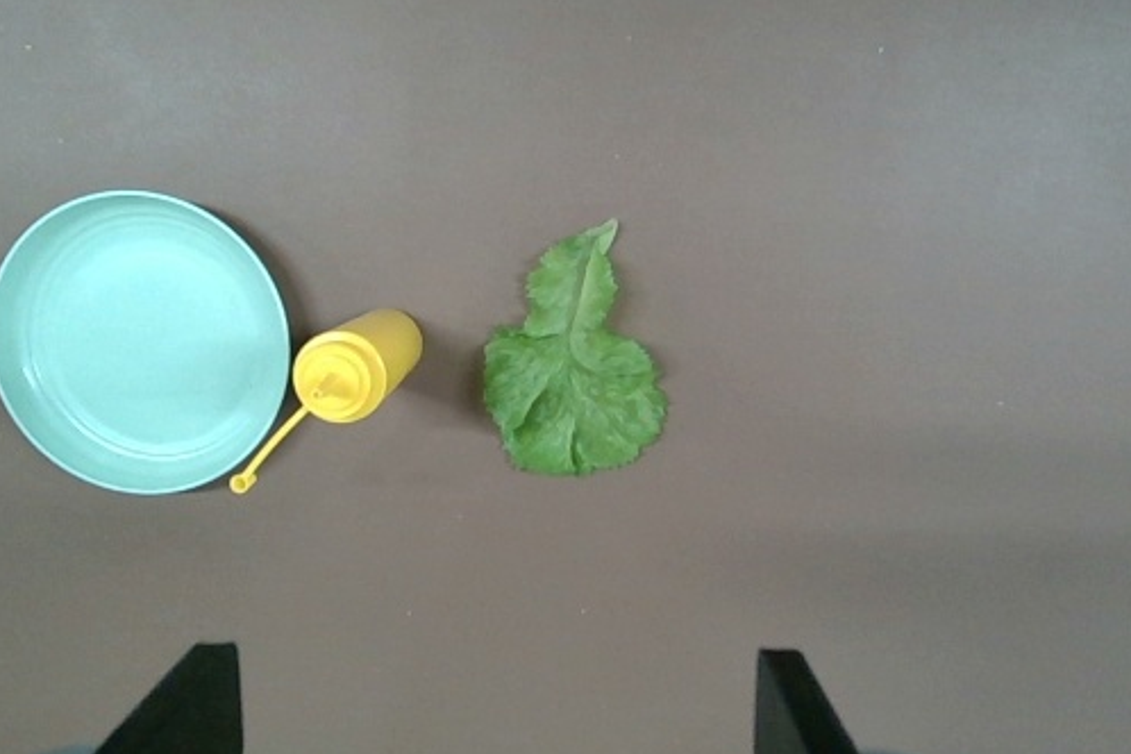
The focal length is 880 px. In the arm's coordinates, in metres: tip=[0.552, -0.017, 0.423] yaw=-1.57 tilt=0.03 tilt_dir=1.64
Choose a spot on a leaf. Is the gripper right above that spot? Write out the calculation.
Leaf: at (575, 400)
Where the gripper would land: (559, 366)
Gap right in the picture ≈ 0.011 m
Gap up in the picture ≈ -0.023 m
Picture right, in the arm's axes = (cos(yaw), sin(yaw)) = (cos(-1.57), sin(-1.57)) = (0.001, -1.000)
Picture up, in the arm's axes = (-sin(yaw), cos(yaw)) = (1.000, 0.001)
Move = gap right · picture right + gap up · picture up = 0.011 · (0.001, -1.000) + (-0.023) · (1.000, 0.001) = (-0.023, -0.011) m
Target = tip + move = (0.552, -0.017) + (-0.023, -0.011) = (0.529, -0.028) m
Distance to move = √((-0.023)² + (-0.011)²) = 0.025 m
Lined up (within 0.02 m)? 0.025 ≥ 0.02, so no
